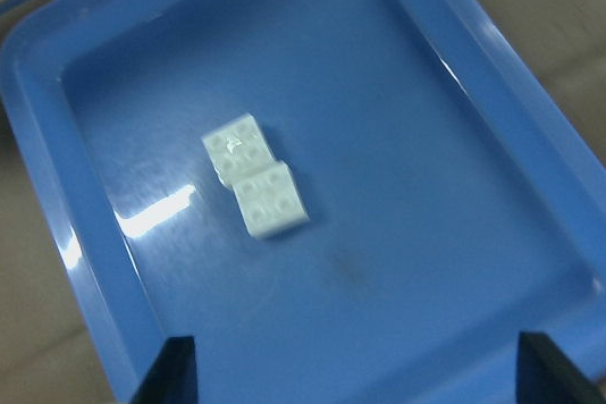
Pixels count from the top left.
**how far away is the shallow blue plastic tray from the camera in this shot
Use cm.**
33.8 centimetres

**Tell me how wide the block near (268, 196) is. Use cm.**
3.2 centimetres

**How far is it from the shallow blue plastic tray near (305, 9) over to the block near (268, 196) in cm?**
12.9 centimetres

